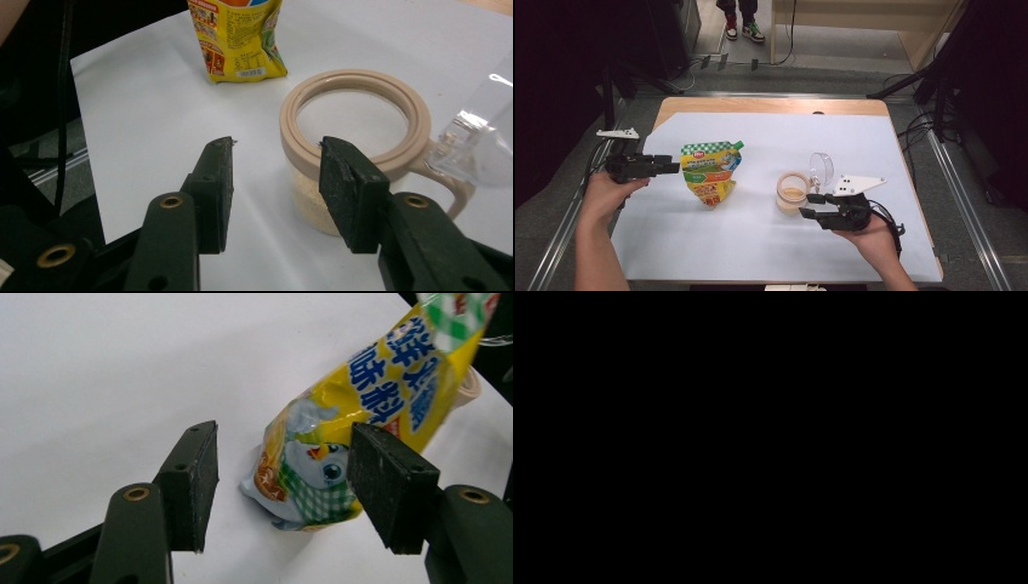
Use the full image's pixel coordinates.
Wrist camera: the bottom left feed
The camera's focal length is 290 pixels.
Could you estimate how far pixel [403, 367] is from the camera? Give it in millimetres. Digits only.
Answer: 152
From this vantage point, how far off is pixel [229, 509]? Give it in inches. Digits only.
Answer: 8.5
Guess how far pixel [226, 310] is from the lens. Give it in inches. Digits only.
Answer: 13.0
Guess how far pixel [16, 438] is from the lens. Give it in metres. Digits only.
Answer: 0.181
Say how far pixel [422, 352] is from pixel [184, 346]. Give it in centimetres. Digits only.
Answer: 20.7
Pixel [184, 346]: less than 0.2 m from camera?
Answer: no
